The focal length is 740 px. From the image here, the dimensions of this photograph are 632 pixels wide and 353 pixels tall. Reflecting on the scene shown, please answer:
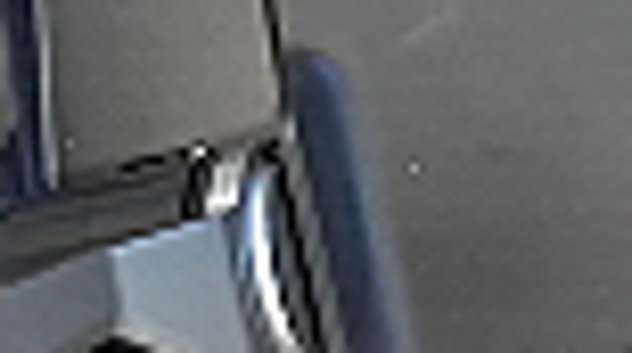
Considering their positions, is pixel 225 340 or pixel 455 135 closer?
pixel 225 340

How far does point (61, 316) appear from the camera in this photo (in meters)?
0.233

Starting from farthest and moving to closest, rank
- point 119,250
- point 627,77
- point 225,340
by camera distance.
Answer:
point 627,77 > point 225,340 > point 119,250

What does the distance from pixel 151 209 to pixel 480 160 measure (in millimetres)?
169

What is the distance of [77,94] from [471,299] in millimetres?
292

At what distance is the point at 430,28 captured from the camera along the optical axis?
1.317ft

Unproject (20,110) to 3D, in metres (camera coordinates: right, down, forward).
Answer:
(-0.201, -0.044, 0.485)

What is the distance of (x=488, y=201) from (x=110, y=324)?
0.210 metres

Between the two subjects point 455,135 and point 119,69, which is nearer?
point 455,135

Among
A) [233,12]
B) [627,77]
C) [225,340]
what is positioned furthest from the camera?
[233,12]

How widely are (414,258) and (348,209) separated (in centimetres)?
4.3

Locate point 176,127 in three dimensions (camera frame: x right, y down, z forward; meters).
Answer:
(-0.091, -0.032, 0.473)

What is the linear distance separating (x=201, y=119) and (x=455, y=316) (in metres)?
0.195

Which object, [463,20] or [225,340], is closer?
[225,340]

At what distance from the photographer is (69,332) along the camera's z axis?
0.772 feet

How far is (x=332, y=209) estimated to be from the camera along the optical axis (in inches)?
15.17

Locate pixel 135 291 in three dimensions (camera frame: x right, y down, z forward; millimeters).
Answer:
(-69, 44, 278)

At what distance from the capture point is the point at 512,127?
39.0 cm

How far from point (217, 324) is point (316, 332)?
0.263 feet

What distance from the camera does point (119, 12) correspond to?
0.499 metres

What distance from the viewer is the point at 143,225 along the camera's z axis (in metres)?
0.344

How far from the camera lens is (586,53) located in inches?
15.14

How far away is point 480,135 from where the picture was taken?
39.3 cm
